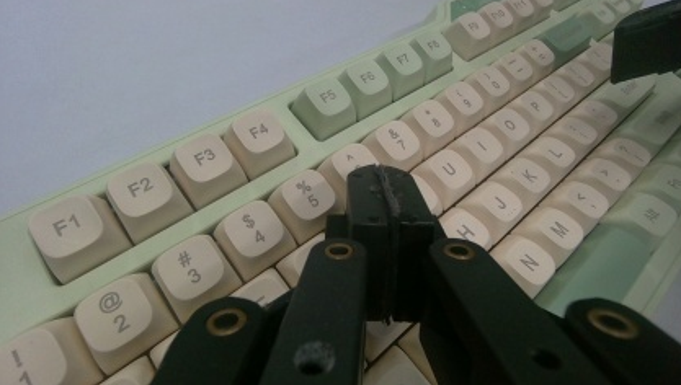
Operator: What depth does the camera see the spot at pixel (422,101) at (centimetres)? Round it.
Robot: 13 cm
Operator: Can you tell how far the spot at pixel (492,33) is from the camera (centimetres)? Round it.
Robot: 16 cm
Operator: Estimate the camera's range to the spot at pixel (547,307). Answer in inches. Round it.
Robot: 4 in
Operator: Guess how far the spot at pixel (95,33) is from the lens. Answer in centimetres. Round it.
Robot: 18 cm
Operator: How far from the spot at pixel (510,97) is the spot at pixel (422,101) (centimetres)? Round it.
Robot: 5 cm
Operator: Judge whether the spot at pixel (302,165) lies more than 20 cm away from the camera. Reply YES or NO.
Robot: NO
